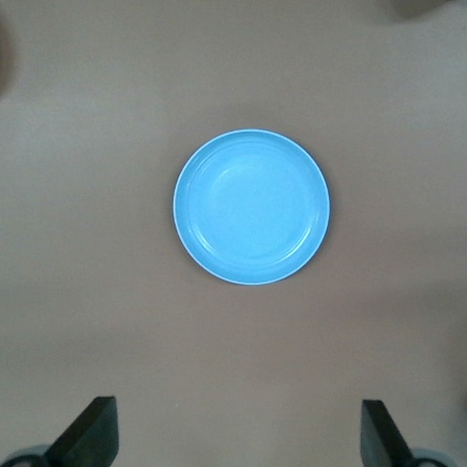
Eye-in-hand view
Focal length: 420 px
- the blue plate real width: 20.1 cm
